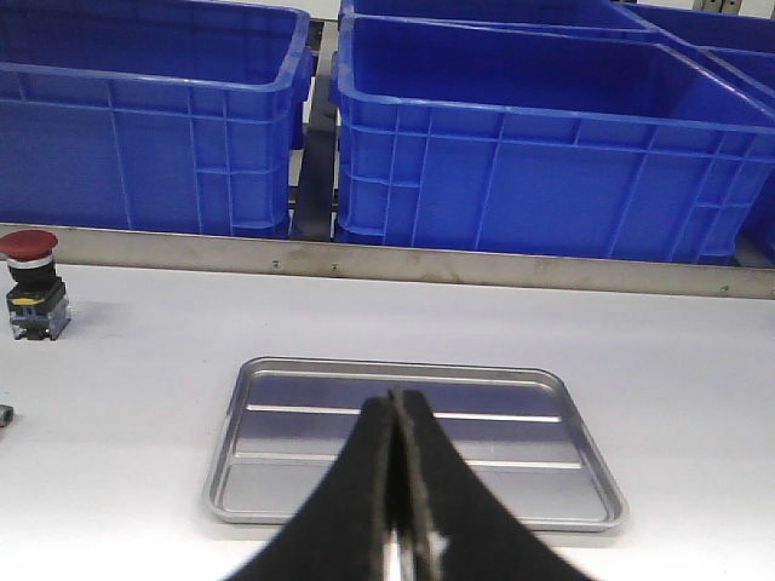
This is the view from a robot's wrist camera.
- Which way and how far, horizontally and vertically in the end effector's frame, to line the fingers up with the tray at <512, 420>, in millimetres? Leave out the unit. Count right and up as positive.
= [84, -166]
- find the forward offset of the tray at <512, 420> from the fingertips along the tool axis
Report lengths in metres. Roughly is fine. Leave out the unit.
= 0.25
